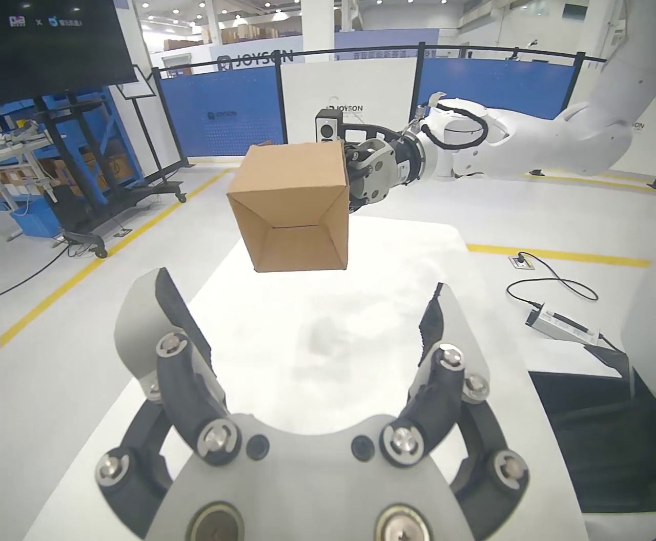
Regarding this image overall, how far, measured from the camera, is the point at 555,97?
84.04 inches

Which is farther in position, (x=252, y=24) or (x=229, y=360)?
(x=252, y=24)

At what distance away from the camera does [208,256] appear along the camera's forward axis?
1.678 meters

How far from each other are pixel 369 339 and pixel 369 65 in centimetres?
291.9

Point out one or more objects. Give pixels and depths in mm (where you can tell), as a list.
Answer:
- blue partition panels (231, 110): 2817 mm
- dark screen (57, 40)
- carton (289, 205): 174 mm
- white board (354, 86): 2454 mm

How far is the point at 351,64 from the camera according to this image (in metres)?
2.336

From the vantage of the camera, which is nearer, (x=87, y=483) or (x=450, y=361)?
(x=450, y=361)

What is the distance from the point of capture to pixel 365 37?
3.432m

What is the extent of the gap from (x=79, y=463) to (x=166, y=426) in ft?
1.121

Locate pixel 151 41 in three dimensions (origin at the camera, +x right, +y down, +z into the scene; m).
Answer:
(-2.151, -3.105, 2.972)

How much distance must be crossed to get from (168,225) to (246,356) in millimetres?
2089

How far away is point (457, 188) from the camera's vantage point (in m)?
2.394

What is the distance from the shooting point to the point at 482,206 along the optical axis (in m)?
2.087

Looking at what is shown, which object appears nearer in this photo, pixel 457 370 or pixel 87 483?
pixel 457 370

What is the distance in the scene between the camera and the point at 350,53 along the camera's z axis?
2418 millimetres

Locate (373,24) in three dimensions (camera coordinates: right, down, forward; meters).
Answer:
(1.048, -4.394, 4.022)

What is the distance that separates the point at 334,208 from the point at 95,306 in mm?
1746

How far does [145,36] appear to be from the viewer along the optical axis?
280.8cm
